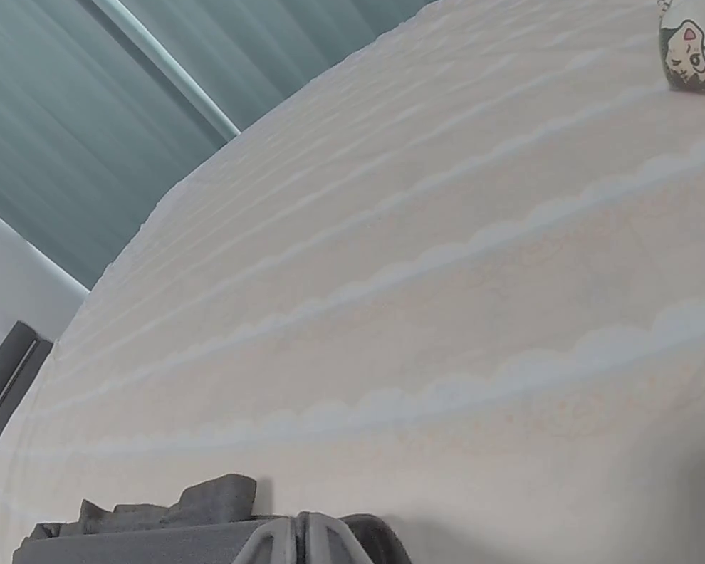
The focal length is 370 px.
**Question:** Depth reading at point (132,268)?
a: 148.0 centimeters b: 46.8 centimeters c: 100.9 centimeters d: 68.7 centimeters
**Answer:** d

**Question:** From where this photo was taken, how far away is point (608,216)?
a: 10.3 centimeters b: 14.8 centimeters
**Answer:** b

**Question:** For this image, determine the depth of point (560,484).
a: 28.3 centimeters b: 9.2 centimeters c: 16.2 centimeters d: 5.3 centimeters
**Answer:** b

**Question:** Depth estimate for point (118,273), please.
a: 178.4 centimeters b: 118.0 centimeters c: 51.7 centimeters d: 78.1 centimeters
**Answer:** d

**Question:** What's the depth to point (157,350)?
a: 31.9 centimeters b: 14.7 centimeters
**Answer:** a

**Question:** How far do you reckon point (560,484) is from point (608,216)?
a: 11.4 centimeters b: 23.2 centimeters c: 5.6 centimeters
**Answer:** a

